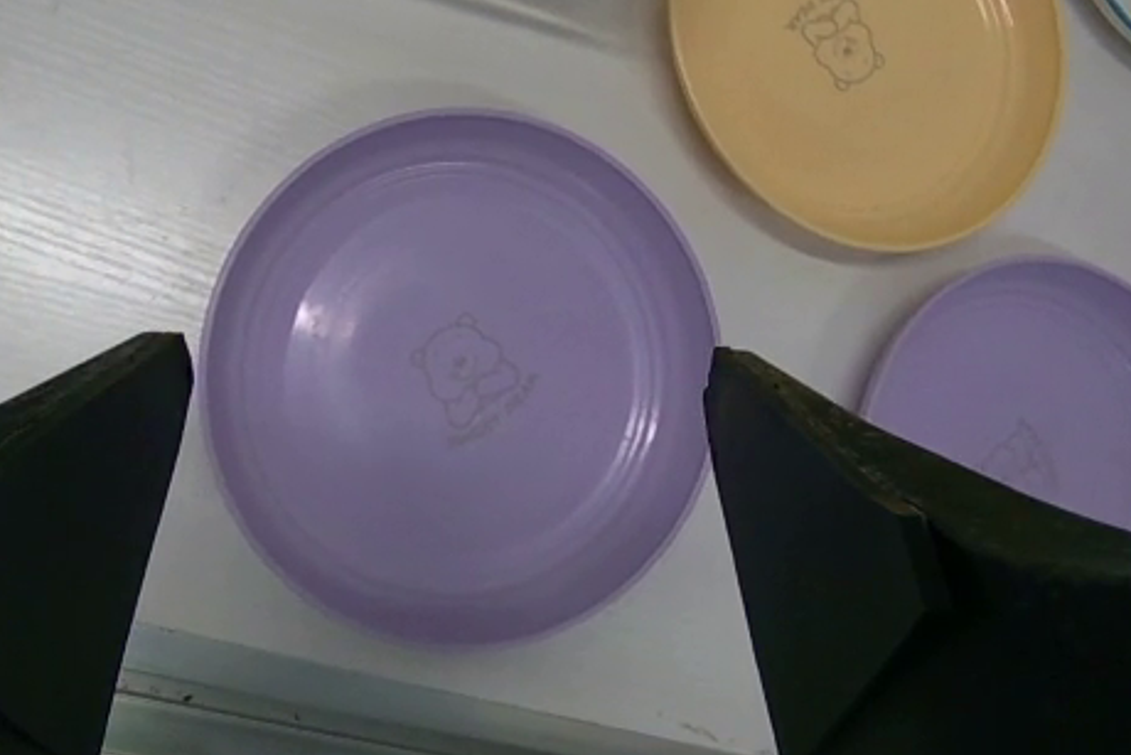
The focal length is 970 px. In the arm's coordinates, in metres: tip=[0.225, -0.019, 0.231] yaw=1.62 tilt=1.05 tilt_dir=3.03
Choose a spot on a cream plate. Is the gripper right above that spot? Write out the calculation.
Cream plate: pixel (864, 30)
Going straight down, the gripper lands at: (309, 381)
Offset right in the picture ≈ 0.244 m
Offset up in the picture ≈ 0.162 m
Picture right, in the arm's axes = (cos(yaw), sin(yaw)) = (cos(1.62), sin(1.62)) = (-0.049, 0.999)
Picture up, in the arm's axes = (-sin(yaw), cos(yaw)) = (-0.999, -0.049)
Move = offset right * picture right + offset up * picture up = 0.244 * (-0.049, 0.999) + 0.162 * (-0.999, -0.049) = (-0.174, 0.236) m
Goal = tip + move = (0.225, -0.019) + (-0.174, 0.236) = (0.051, 0.217) m
Distance to move = sqrt((-0.174)^2 + 0.236^2) = 0.293 m
Lined up (within 0.02 m)? 0.293 >= 0.02, so no
